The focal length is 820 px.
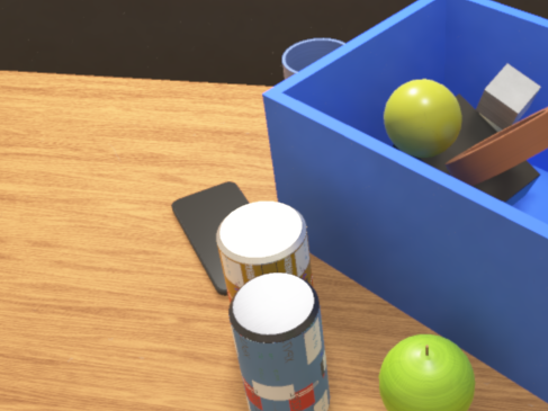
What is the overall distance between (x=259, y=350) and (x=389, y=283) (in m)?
0.18

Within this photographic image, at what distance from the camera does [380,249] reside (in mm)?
702

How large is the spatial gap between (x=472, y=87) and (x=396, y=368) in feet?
1.24

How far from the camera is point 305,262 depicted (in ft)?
2.22

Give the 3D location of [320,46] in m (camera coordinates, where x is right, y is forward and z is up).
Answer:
(0.053, 0.929, 0.182)

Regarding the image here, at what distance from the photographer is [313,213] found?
2.478 feet

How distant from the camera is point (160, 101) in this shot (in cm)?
103.5

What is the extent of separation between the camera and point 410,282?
0.69 metres

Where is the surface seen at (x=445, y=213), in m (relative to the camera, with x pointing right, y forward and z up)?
(0.130, 0.610, -0.006)

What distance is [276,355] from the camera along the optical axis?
0.58m

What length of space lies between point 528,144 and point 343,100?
0.22m

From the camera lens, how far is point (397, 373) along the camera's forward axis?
606mm

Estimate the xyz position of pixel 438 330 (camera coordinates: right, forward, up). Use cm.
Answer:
(14.3, 70.2, -10.9)

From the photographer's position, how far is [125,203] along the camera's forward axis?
89.1 centimetres

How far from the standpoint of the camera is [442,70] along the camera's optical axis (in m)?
0.88
